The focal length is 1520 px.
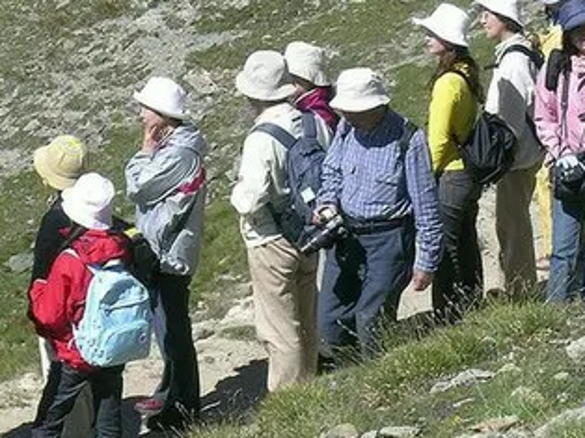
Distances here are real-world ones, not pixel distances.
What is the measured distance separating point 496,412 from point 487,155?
2446 millimetres

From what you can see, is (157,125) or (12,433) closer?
(157,125)

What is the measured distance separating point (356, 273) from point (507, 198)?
1.72m

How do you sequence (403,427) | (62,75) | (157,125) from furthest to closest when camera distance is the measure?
(62,75) > (157,125) > (403,427)

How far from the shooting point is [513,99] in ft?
38.4

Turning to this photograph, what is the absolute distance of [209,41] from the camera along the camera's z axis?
2780 cm

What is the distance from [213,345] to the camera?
14412 mm

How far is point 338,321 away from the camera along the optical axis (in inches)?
450

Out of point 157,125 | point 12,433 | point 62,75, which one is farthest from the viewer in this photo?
point 62,75

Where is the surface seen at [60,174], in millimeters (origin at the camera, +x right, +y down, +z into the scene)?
(-1610, -311, 10471)

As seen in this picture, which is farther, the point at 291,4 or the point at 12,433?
the point at 291,4

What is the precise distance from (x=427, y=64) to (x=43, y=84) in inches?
316

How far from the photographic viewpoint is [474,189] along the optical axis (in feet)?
36.5

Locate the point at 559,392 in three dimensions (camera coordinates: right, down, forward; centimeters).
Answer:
(160, 104, 914)

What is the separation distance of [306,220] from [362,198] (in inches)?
17.7

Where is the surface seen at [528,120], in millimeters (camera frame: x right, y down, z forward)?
(1826, -766, 11825)

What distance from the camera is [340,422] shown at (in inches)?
389

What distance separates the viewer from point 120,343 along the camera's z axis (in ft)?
32.3

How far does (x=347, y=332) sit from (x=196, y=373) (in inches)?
51.6

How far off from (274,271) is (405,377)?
54.6 inches

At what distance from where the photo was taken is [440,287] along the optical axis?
38.7 ft

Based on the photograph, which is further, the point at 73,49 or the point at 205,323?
the point at 73,49

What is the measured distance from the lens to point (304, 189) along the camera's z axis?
10768mm
